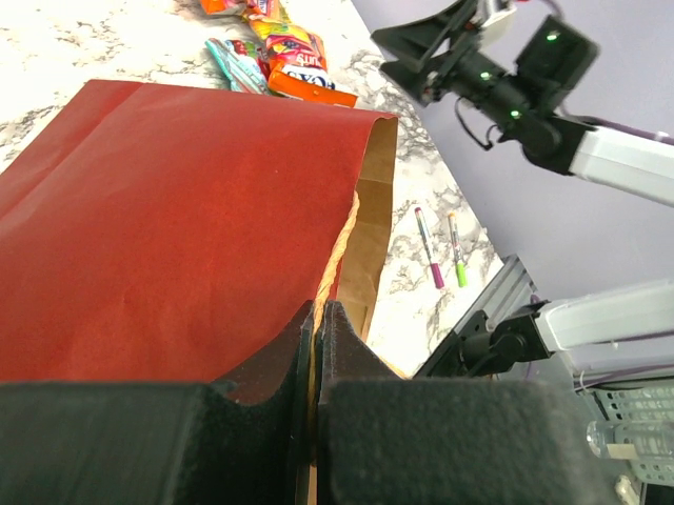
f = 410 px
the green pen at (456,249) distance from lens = 74 centimeters
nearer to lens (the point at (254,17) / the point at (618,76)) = the point at (254,17)
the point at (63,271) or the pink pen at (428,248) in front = the point at (63,271)
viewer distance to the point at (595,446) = 81 centimeters
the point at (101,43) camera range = 45 centimeters
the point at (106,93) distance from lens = 32 centimeters
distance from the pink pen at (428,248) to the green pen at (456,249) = 8 centimeters
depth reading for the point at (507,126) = 49 centimeters
